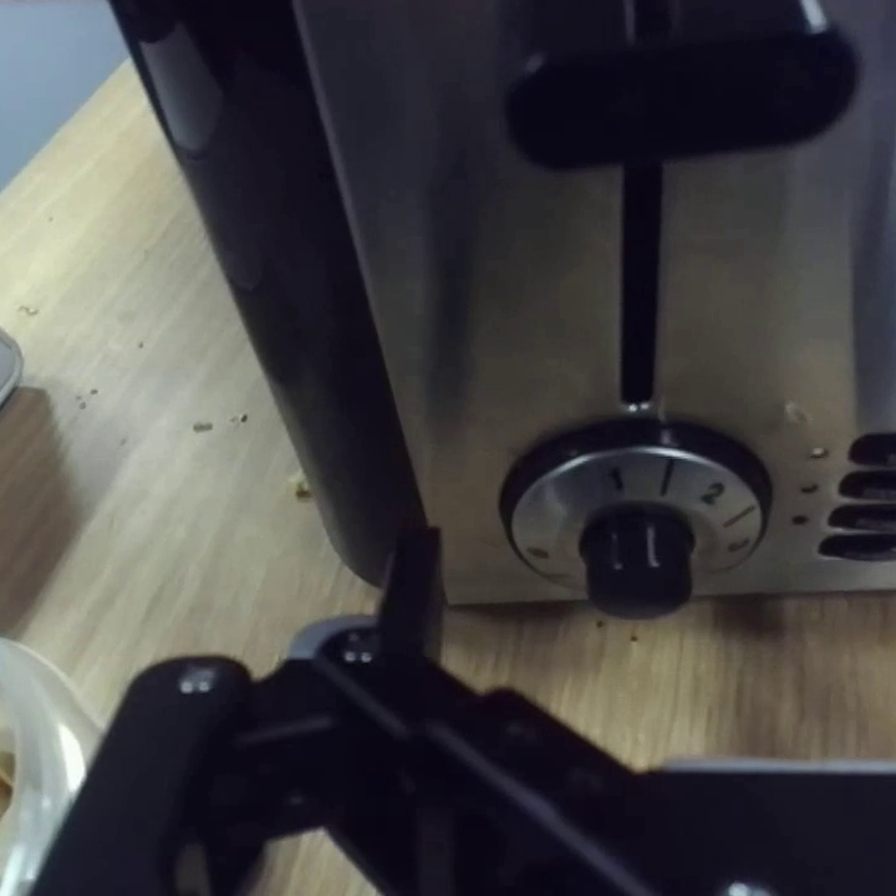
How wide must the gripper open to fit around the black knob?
1.9 cm
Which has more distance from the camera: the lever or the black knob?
The black knob
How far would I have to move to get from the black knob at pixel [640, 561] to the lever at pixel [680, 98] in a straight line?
8.1 cm
